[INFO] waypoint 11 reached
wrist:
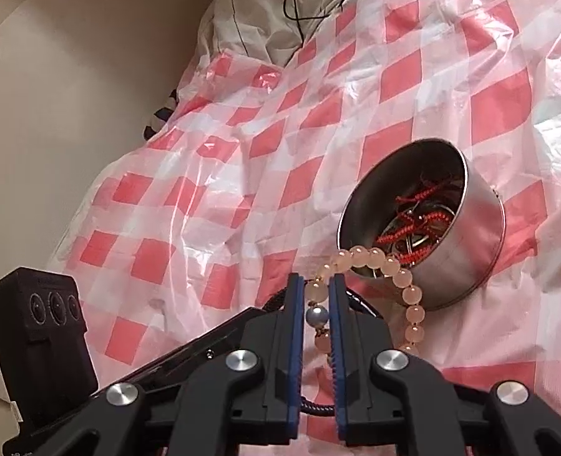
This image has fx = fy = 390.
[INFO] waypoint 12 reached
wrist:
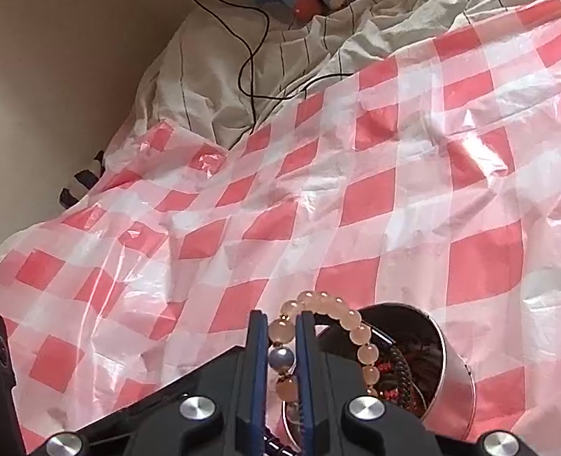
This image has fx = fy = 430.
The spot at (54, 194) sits 0.805 m from the camera.
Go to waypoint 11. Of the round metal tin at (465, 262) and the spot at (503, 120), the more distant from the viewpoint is the spot at (503, 120).
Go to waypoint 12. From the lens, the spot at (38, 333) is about 0.425 m away.
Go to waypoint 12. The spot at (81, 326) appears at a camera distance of 0.433 m.
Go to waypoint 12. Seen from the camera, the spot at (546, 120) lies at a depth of 0.285 m.
